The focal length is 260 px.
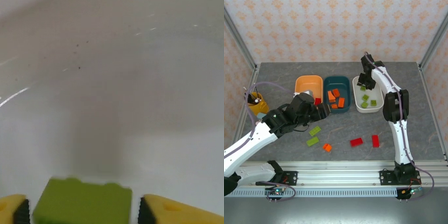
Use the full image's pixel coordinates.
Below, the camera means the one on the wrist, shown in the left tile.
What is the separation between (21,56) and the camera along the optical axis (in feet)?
0.366

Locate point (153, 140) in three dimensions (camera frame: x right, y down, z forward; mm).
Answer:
(18, 12, 117)

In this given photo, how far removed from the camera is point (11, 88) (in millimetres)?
115

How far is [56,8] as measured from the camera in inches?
4.22

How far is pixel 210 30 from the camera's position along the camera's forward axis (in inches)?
4.11

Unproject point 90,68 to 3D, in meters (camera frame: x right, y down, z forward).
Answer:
(-0.009, -0.019, 0.109)

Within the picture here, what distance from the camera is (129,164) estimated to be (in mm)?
120

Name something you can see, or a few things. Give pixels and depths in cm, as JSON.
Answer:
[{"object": "white tub", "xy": [146, 46], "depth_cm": 10.6}]

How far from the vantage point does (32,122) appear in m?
0.116

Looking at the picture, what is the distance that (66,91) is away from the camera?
11.2cm

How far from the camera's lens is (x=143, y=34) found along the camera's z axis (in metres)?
0.105

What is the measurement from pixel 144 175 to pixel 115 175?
0.013 metres

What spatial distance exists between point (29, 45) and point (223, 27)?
0.263ft

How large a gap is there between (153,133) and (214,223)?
49mm

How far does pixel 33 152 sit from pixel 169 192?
6.7cm
